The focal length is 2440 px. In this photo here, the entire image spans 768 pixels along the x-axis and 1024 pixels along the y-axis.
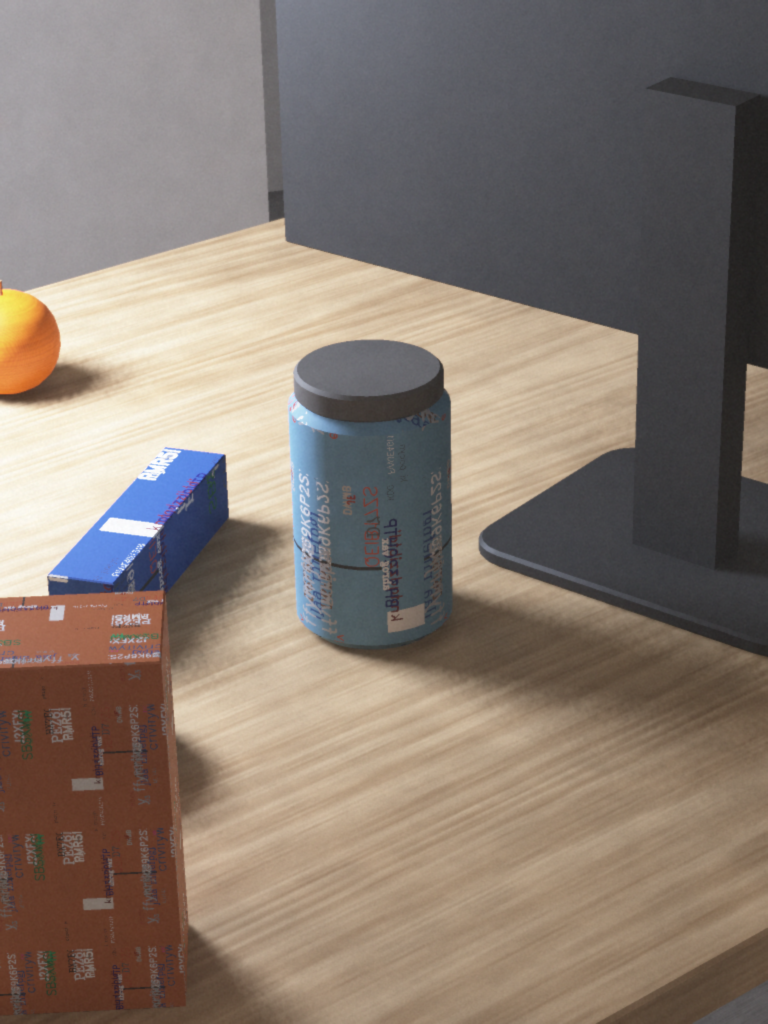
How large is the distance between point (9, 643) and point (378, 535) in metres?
0.333

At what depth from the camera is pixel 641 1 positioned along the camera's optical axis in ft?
4.258

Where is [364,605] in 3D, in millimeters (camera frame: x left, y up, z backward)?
(10, -50, -1305)

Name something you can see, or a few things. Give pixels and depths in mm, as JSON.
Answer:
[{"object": "box", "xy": [150, 528], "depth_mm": 1364}]

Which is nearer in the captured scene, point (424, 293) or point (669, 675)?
point (669, 675)

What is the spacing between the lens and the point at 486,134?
139.7 centimetres

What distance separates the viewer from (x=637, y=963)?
1.073 meters

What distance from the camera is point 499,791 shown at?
1197 mm

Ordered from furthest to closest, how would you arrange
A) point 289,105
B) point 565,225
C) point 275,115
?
point 275,115 > point 289,105 > point 565,225

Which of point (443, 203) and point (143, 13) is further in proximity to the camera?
point (143, 13)

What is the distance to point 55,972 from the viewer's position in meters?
1.040

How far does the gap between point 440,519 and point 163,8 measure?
6.703ft

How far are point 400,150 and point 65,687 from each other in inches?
22.07

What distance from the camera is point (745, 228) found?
1297 mm

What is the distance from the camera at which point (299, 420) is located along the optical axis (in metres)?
1.278

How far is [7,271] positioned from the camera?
125.88 inches

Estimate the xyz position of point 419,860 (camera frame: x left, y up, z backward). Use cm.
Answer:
(-1.7, -16.3, -114.6)

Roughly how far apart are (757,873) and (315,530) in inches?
12.22
